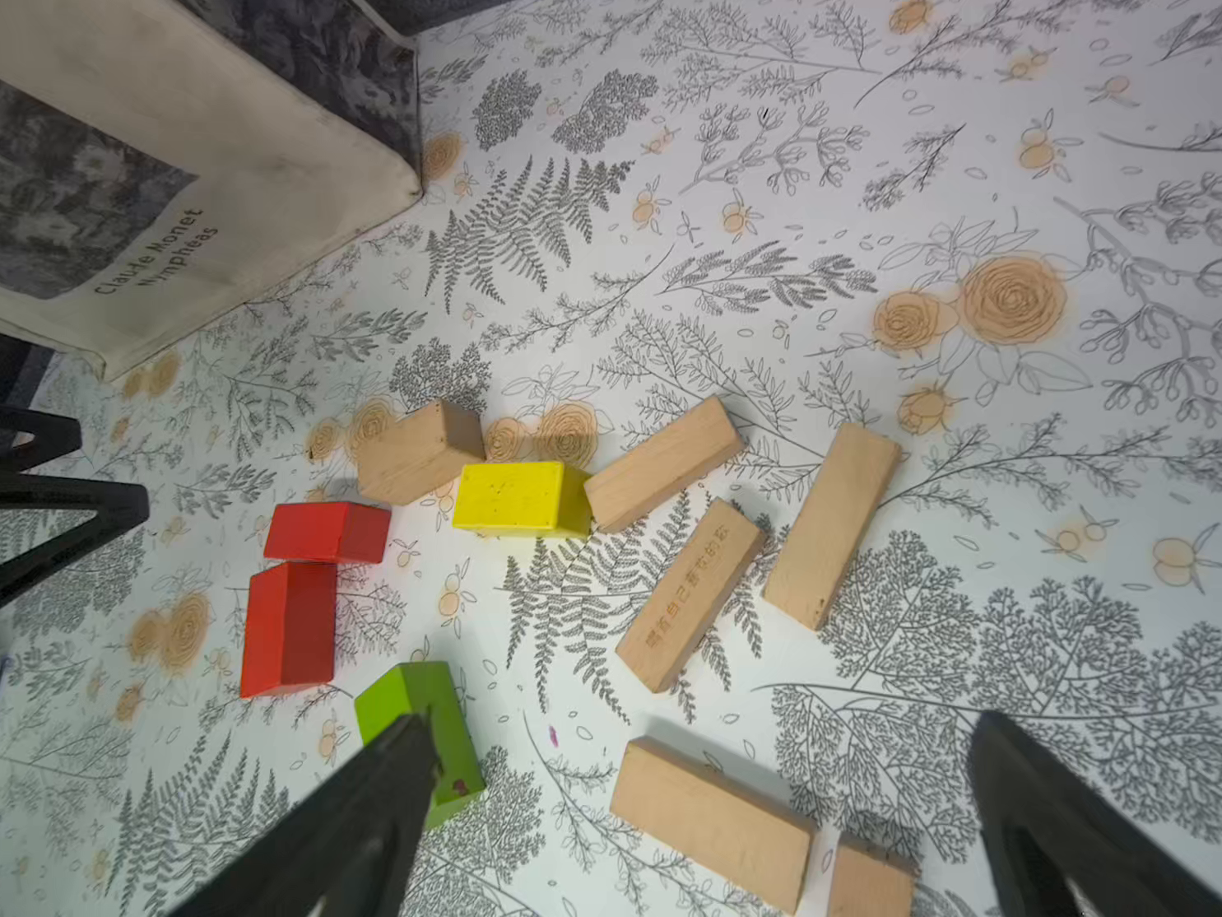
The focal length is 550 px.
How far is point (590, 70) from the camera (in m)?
0.376
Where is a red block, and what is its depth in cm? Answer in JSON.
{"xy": [286, 661], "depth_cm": 28.4}
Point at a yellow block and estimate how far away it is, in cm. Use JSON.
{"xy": [512, 500], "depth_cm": 25.9}
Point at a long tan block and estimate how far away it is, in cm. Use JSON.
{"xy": [676, 798], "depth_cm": 20.8}
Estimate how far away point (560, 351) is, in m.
0.312
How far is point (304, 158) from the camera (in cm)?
36.2
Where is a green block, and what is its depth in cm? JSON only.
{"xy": [413, 688], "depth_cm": 25.4}
